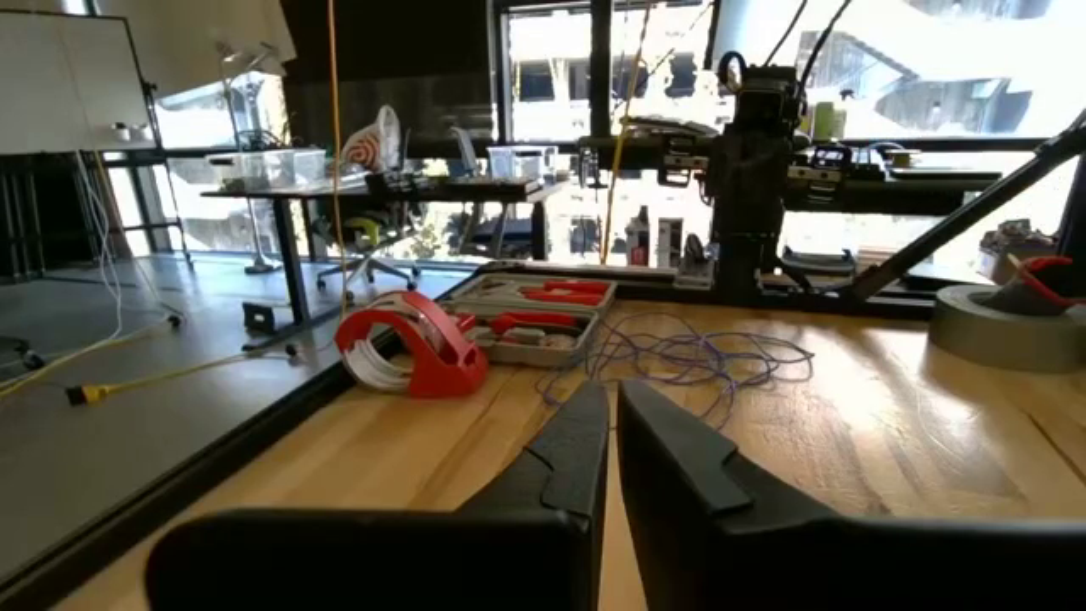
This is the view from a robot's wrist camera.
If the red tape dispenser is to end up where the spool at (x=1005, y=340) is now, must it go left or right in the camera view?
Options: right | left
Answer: right
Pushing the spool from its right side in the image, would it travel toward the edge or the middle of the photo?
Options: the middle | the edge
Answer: the middle
